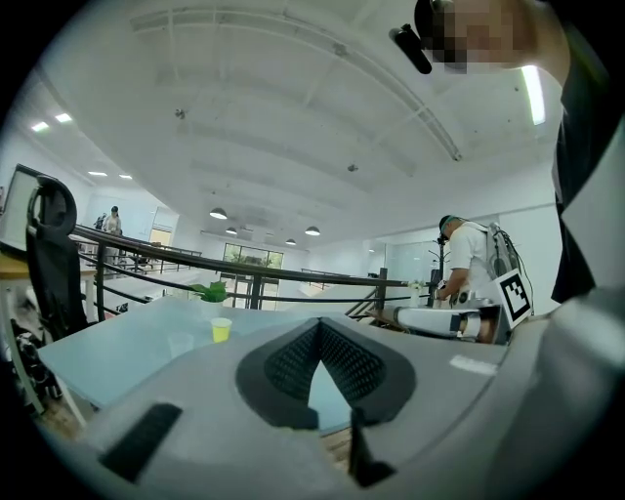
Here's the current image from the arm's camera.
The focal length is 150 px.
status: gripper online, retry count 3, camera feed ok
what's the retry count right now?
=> 3 retries
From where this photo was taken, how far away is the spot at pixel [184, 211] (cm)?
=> 428 cm.
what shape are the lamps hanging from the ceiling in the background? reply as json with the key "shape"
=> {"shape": "dome"}
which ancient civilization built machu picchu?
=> machu picchu was built by the inca.
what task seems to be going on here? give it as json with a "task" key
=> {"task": "using a gripper to handle things on a table"}
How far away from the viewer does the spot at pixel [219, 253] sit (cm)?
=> 608 cm.
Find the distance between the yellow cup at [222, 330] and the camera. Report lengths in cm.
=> 41 cm.
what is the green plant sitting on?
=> the green plant is on the light blue table.
